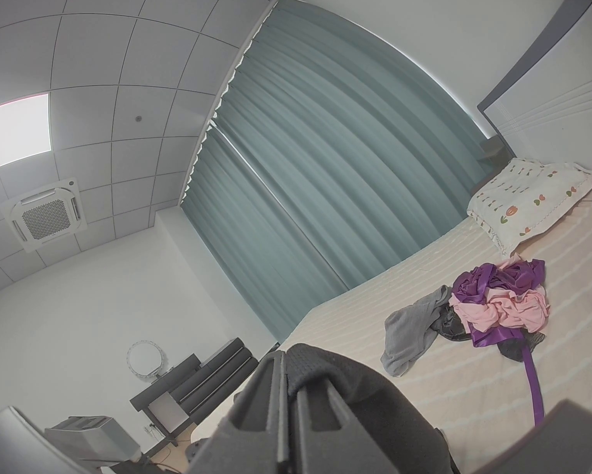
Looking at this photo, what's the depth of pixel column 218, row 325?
Approximately 2.76 meters
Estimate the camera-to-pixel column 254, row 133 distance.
Approximately 1.98 meters
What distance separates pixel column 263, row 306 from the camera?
Approximately 2.80 meters
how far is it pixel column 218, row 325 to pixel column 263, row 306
Approximately 0.79 meters
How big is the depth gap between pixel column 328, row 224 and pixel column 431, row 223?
Approximately 0.48 meters
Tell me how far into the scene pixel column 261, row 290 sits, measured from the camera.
Approximately 2.70 meters
